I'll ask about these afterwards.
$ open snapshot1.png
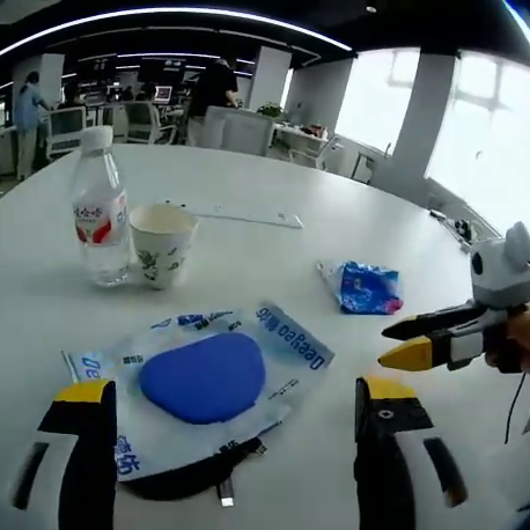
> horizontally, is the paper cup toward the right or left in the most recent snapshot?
left
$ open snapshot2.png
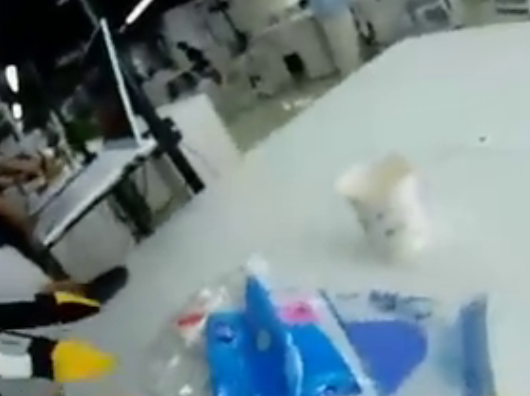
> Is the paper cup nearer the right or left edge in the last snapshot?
right
